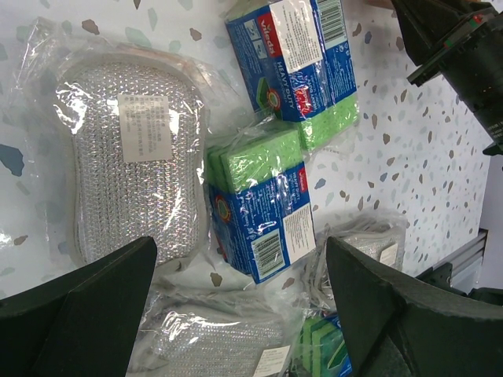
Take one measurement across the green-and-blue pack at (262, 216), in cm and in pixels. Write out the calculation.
Physical size ≈ 12.9 cm
Endpoints: (249, 130), (272, 276)
Size in pixels = √((272 − 249)² + (276 − 130)²) = 148 px
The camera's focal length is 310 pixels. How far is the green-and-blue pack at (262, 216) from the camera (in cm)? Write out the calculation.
Distance = focal length × physical size ÷ size in pixels = 310 × 12.9 ÷ 148 = 27.0 cm
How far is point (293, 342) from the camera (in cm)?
37.6
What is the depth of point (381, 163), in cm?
44.3
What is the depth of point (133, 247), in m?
0.124
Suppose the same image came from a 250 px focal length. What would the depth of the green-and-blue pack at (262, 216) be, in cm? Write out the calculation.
Distance = focal length × physical size ÷ size in pixels = 250 × 12.9 ÷ 148 = 21.8 cm
